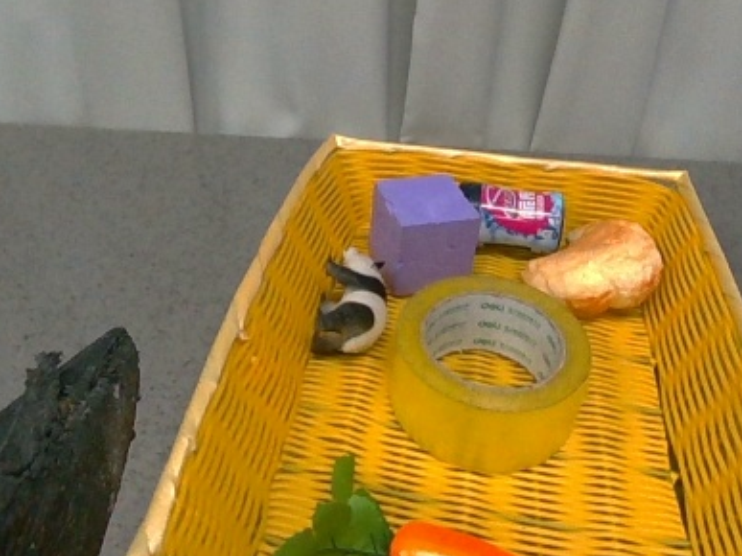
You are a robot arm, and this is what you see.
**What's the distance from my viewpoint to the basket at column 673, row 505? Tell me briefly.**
Depth: 404 mm.

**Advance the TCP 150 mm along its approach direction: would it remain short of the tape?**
Yes

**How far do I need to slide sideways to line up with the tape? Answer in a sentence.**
It's 45 mm right.

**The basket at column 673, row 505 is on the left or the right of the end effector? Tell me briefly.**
Right, I think.

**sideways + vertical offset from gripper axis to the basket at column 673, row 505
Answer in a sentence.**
It's 146 mm right and 267 mm down in the gripper's frame.

